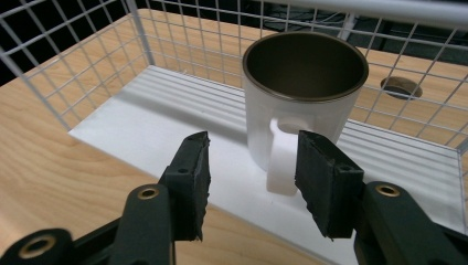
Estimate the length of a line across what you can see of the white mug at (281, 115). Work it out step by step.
Physical size ~ 12.3 cm
Edges: (259, 165), (320, 33)
Size in pixels = sqrt((320 - 259)**2 + (165 - 33)**2) = 145 px
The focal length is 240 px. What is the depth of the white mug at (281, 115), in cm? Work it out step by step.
Depth = focal length * physical size / size in pixels = 240 * 12.3 / 145 = 20.4 cm
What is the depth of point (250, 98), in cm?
17.0
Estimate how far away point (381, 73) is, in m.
0.347
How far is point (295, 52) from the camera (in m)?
0.207
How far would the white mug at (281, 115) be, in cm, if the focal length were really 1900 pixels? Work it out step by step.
Depth = focal length * physical size / size in pixels = 1900 * 12.3 / 145 = 161.2 cm
